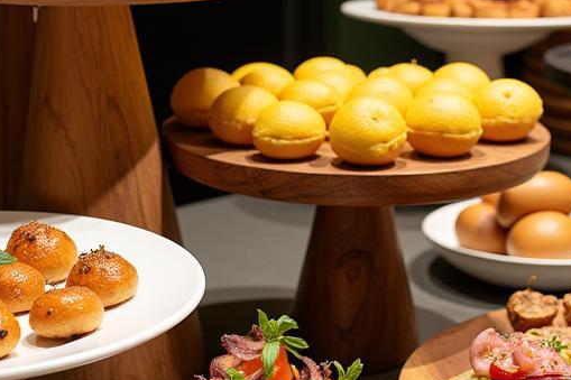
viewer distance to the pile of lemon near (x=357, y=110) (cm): 135
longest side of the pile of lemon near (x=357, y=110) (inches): 10
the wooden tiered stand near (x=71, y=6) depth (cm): 133
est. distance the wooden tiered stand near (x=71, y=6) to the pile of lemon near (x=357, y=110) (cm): 19
